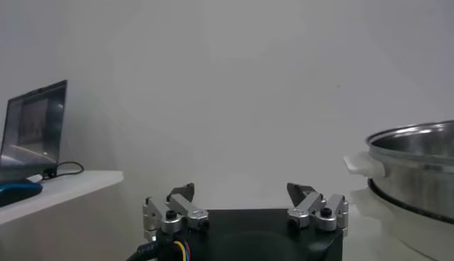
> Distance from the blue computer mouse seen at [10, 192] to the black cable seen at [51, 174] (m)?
Approx. 0.201 metres.
